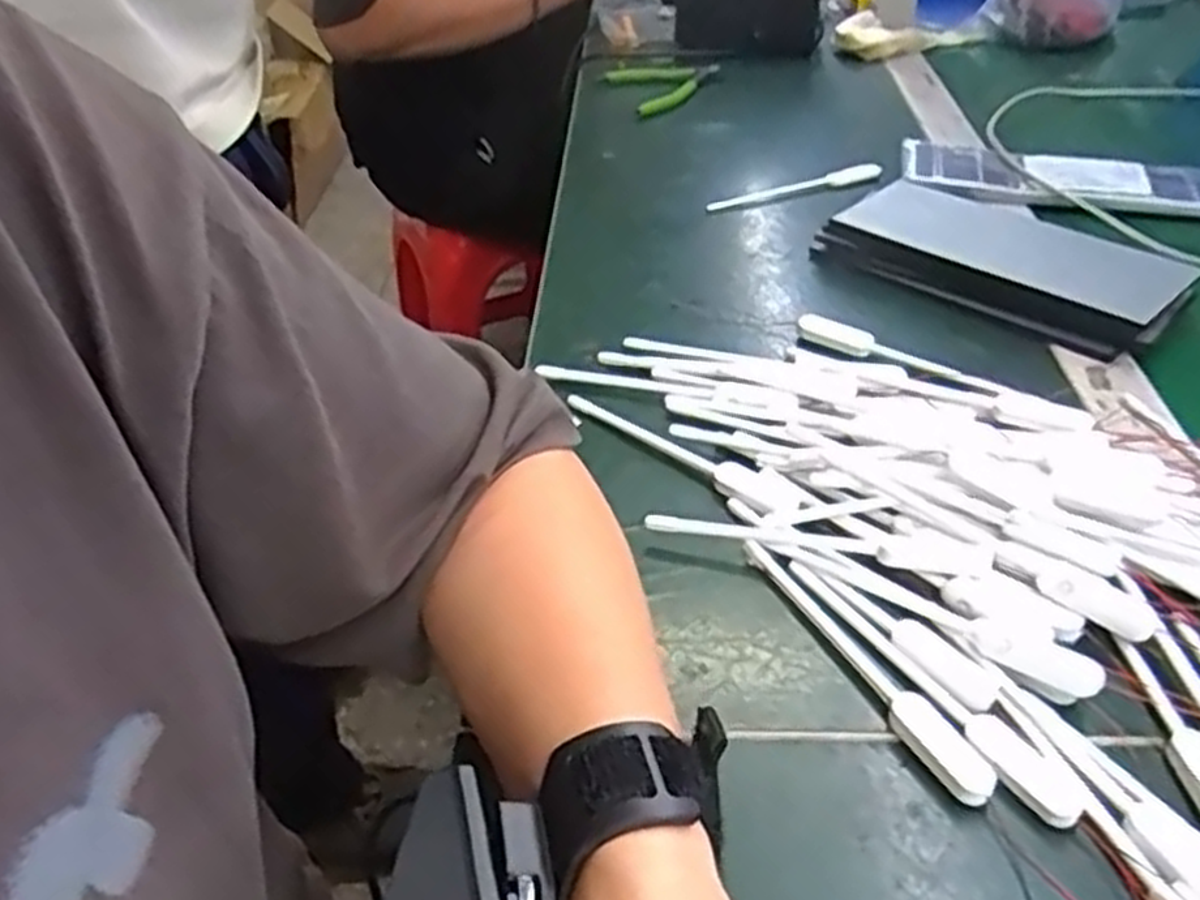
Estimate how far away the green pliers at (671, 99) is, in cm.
93.0
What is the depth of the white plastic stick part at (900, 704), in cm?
38.6
